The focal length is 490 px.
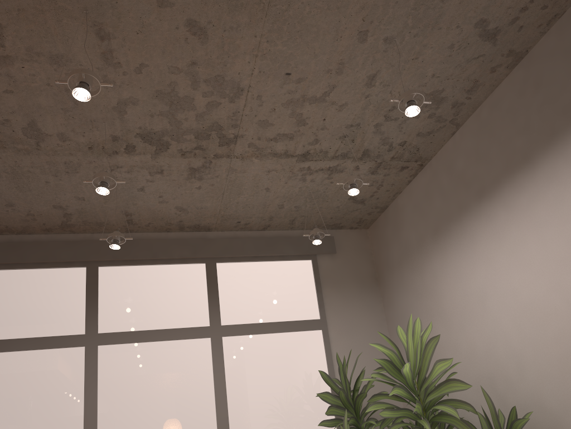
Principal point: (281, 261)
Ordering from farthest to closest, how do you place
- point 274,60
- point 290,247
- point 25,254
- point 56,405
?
point 290,247, point 25,254, point 56,405, point 274,60

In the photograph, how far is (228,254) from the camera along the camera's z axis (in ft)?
14.9

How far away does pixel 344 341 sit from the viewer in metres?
4.54

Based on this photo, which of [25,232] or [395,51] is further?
[25,232]

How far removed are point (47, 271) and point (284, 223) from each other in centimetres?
211

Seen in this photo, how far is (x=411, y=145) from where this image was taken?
11.9 feet

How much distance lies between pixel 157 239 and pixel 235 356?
4.12 feet

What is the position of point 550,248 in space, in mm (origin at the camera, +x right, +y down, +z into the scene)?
(1488, -78, 2724)

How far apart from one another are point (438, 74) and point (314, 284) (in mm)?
2278

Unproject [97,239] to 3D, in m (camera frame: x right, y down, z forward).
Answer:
(-1.63, -0.20, 4.36)

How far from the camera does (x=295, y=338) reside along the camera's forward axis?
4429 mm

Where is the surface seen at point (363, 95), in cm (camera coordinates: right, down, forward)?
(50, -102, 302)

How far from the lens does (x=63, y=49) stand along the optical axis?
95.1 inches

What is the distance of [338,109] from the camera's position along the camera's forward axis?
3.12 meters

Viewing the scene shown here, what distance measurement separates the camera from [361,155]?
3665 millimetres

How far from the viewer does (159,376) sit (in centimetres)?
405

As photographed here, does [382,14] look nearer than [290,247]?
Yes

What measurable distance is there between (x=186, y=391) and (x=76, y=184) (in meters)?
1.84

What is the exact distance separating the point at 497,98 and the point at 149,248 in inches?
117

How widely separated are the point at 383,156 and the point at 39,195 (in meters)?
2.58

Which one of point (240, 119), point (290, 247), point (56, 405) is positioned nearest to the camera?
point (240, 119)

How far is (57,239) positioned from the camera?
14.0 ft

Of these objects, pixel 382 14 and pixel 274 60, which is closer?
pixel 382 14
